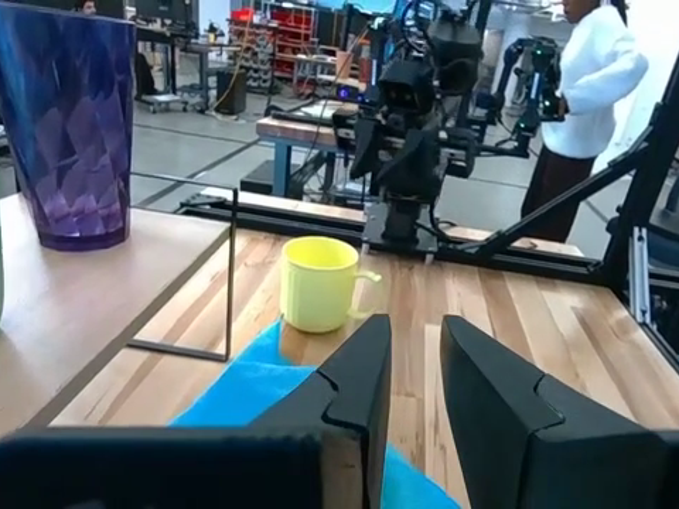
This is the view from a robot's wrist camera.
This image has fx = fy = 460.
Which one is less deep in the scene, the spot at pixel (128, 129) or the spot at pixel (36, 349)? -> The spot at pixel (36, 349).
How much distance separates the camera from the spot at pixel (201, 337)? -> 50.9 cm.
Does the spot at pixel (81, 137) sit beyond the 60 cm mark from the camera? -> No.
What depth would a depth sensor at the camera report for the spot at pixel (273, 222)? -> 79.7 cm.
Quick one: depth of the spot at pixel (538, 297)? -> 67.8 cm.
